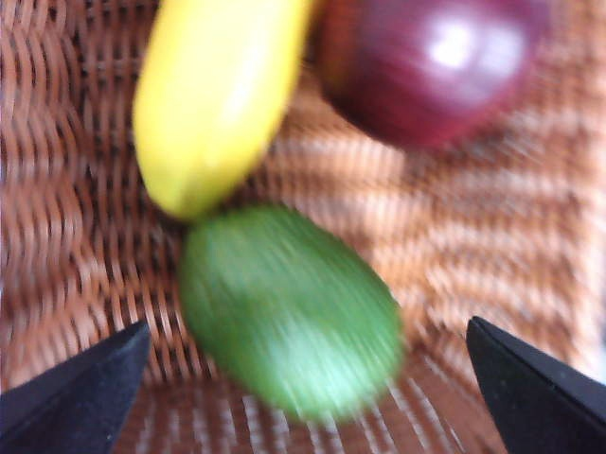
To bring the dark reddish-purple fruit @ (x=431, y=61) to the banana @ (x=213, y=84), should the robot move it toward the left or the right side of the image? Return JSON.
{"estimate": "left"}
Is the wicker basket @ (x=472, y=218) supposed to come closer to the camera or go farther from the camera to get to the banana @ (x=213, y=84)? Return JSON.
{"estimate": "closer"}
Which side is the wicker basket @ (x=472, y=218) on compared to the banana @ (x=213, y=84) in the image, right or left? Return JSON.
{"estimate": "right"}
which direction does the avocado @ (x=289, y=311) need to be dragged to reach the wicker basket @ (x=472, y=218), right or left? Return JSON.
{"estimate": "right"}
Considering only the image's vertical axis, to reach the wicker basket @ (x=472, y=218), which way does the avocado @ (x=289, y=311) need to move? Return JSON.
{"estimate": "up"}
